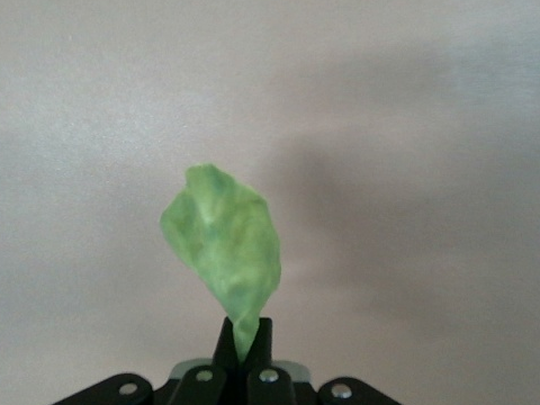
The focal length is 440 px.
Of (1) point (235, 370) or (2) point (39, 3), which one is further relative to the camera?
(2) point (39, 3)

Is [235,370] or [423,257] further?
[423,257]

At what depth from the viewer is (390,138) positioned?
242mm

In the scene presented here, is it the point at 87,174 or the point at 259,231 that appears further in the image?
the point at 87,174

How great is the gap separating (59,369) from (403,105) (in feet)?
0.872

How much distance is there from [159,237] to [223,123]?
0.078m

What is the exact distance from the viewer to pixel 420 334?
0.879 ft

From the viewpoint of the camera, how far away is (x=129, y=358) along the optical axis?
0.277m

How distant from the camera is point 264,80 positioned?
0.237 metres

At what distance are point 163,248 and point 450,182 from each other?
0.561 feet

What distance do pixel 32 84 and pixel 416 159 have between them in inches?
8.64

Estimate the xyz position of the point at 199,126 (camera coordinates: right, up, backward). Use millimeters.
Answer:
(-39, 43, -244)

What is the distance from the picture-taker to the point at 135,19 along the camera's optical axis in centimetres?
23.2

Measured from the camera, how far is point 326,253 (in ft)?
0.847

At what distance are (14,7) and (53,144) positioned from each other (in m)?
0.076

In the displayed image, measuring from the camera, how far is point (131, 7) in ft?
0.756

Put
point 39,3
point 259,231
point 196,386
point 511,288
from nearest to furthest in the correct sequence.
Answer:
point 196,386, point 259,231, point 39,3, point 511,288

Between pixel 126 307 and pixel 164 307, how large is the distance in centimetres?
2.4

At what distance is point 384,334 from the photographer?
26.9 centimetres

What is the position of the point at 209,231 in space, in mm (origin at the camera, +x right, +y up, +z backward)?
(-20, -9, -146)

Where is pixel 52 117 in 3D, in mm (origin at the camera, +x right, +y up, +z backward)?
(-123, 48, -245)

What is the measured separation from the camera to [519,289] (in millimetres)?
260

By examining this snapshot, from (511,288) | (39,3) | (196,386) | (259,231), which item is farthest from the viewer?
(511,288)
